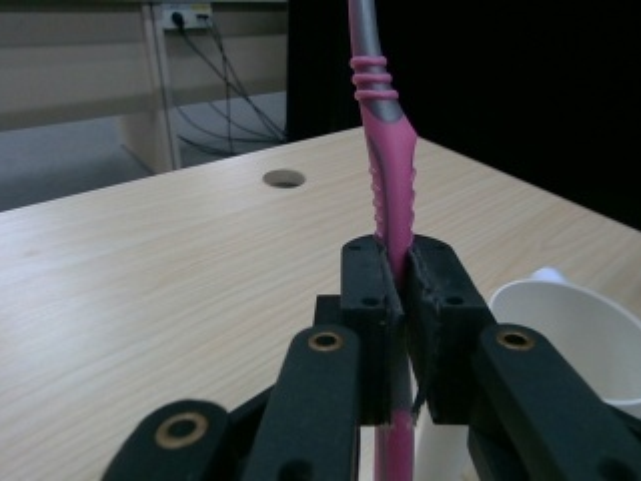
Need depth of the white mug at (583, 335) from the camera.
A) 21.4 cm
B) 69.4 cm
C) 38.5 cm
A)
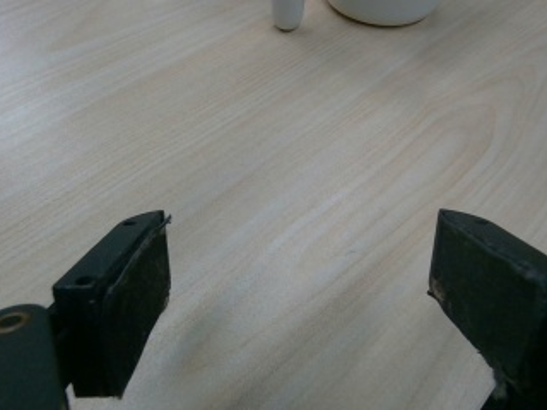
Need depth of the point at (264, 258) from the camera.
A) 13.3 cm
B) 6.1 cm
A)
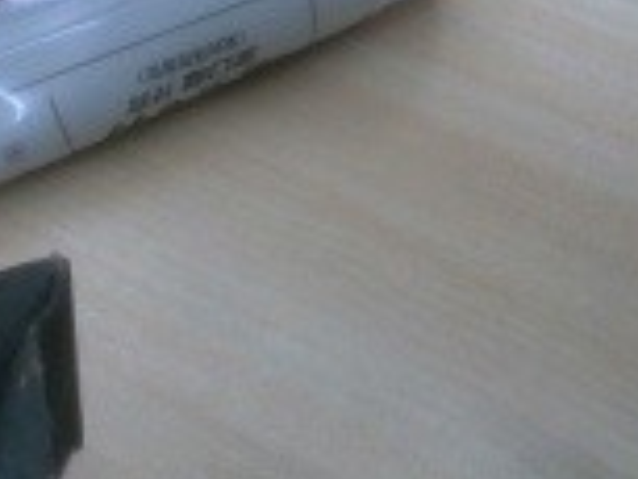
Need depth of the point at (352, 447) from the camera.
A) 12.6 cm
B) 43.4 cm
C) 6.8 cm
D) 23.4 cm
A)
